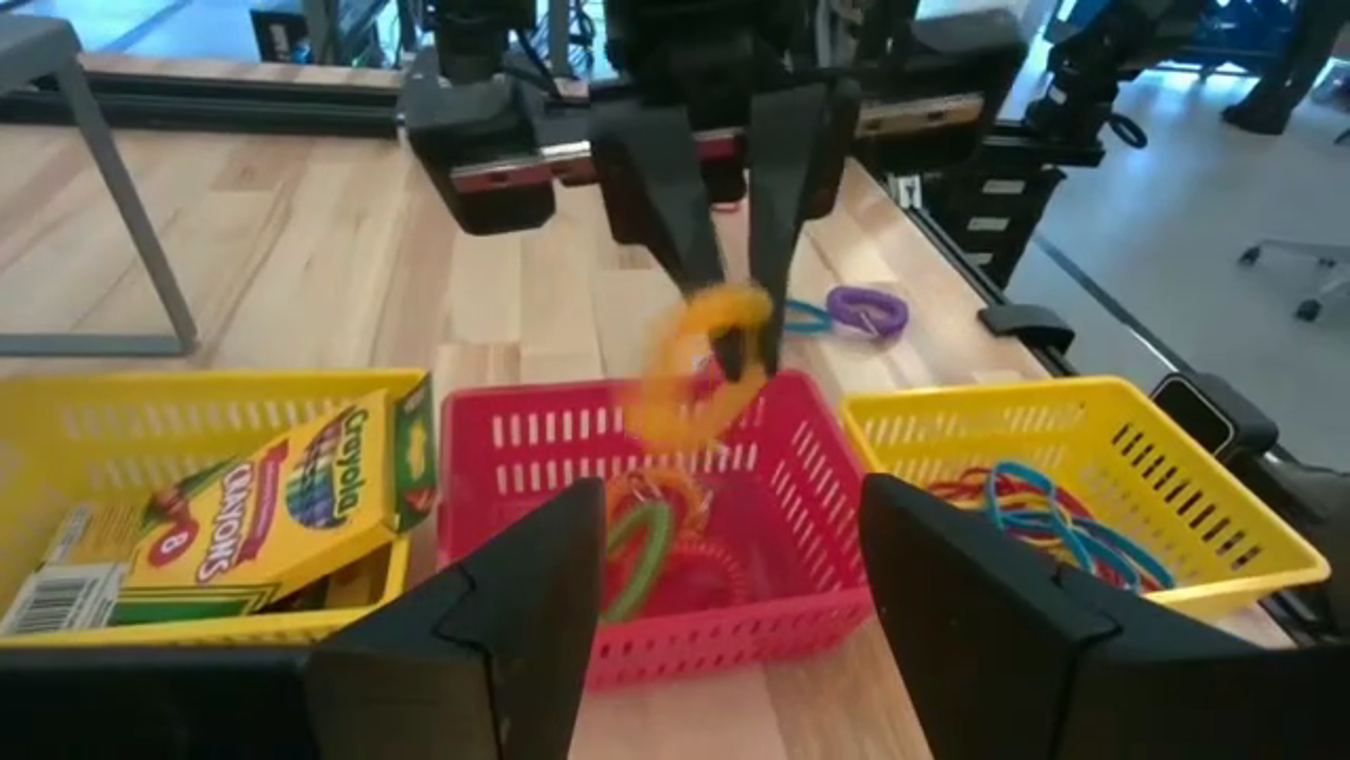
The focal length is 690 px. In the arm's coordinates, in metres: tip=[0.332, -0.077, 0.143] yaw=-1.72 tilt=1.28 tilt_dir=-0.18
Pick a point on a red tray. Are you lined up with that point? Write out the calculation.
Red tray: at (536, 435)
Going straight down, the gripper lands: below the picture
Offset right in the picture ≈ -0.060 m
Offset up in the picture ≈ 0.136 m
Picture right, in the arm's axes = (cos(yaw), sin(yaw)) = (cos(-1.72), sin(-1.72)) = (-0.149, -0.989)
Picture up, in the arm's axes = (-sin(yaw), cos(yaw)) = (0.989, -0.149)
Move = offset right × picture right + offset up × picture up = -0.060 × (-0.149, -0.989) + 0.136 × (0.989, -0.149) = (0.143, 0.039) m
Goal = tip + move = (0.332, -0.077) + (0.143, 0.039) = (0.475, -0.038) m
Distance to move = √(0.143² + 0.039²) = 0.148 m
Lined up (within 0.02 m)? 0.148 ≥ 0.02, so no
